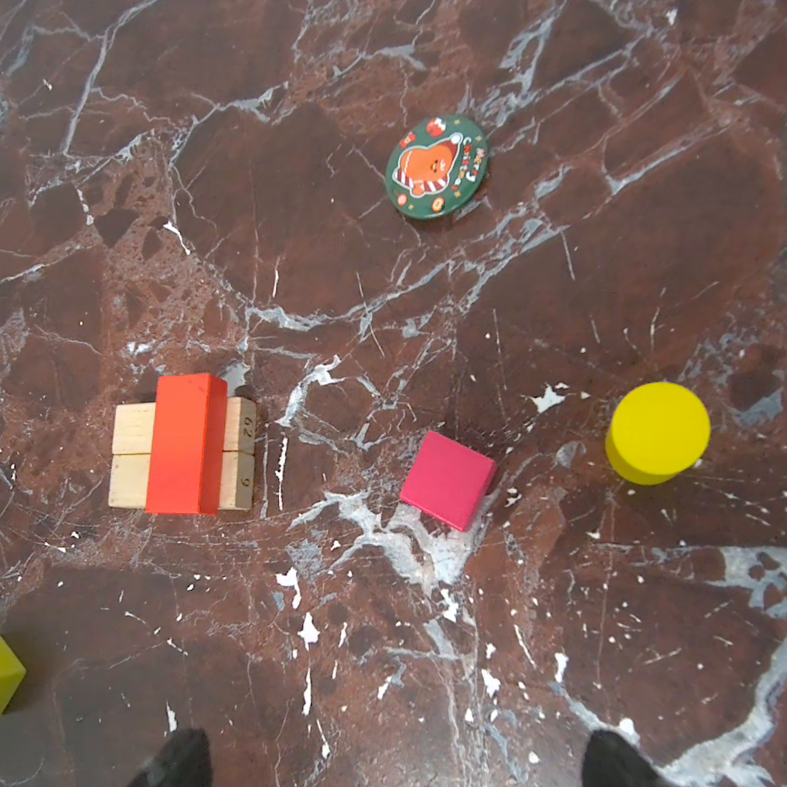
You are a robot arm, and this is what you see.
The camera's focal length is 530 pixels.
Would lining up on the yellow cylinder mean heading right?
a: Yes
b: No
a
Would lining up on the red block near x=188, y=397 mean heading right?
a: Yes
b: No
b
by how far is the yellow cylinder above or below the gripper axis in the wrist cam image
up 1.6 cm
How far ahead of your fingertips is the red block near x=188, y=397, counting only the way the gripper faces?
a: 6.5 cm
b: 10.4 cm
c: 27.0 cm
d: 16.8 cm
d
